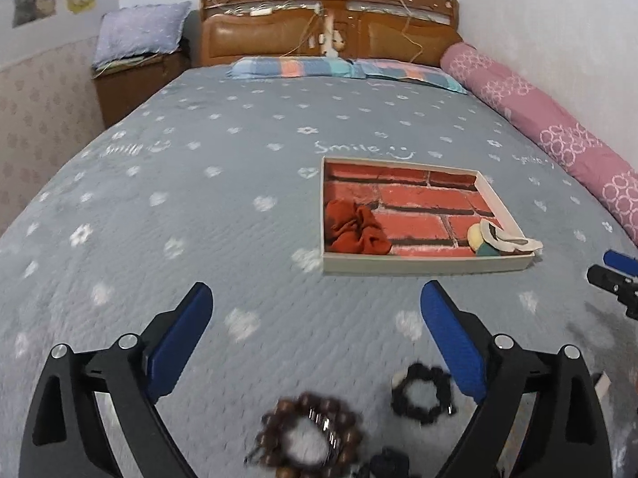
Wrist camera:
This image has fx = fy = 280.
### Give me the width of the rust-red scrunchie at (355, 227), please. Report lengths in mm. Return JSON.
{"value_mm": 78}

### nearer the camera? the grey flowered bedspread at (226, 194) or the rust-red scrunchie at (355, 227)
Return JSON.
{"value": "rust-red scrunchie"}

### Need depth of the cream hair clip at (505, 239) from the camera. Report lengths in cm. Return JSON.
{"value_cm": 34.9}

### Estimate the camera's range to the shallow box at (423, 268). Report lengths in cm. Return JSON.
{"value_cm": 32.9}

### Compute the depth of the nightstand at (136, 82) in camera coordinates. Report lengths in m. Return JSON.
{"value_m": 1.322}

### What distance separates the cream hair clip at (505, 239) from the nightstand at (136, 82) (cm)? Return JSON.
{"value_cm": 190.1}

